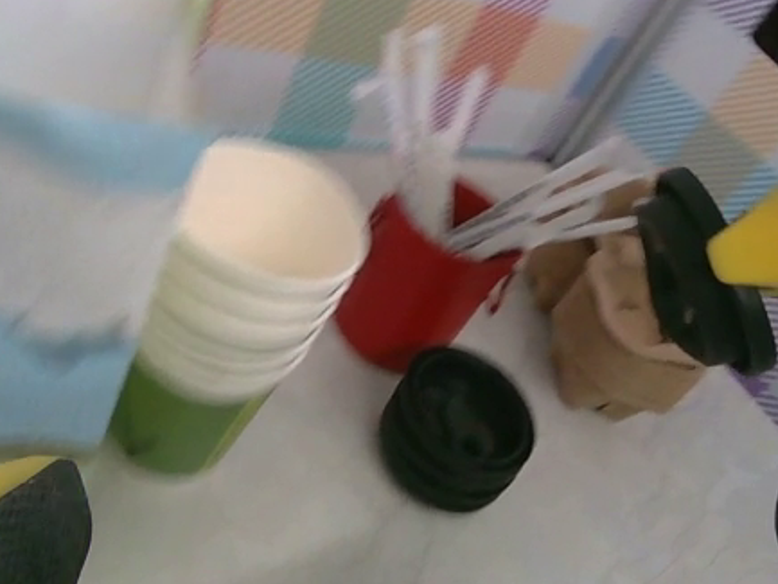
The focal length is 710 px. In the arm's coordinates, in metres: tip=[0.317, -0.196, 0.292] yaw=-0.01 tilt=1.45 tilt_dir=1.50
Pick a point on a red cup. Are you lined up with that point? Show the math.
Red cup: pixel (410, 288)
Where the gripper would land if lowered straight down: below the picture
Error right in the picture ≈ 0.086 m
Error up in the picture ≈ 0.302 m
Picture right, in the arm's axes = (cos(yaw), sin(yaw)) = (cos(-0.01), sin(-0.01)) = (1.000, -0.010)
Picture up, in the arm's axes = (-sin(yaw), cos(yaw)) = (0.010, 1.000)
Move = error right × picture right + error up × picture up = 0.086 × (1.000, -0.010) + 0.302 × (0.010, 1.000) = (0.089, 0.301) m
Target = tip + move = (0.317, -0.196) + (0.089, 0.301) = (0.406, 0.105) m
Length of the move = √(0.089² + 0.301²) = 0.314 m
Lined up (within 0.02 m)? 0.314 ≥ 0.02, so no
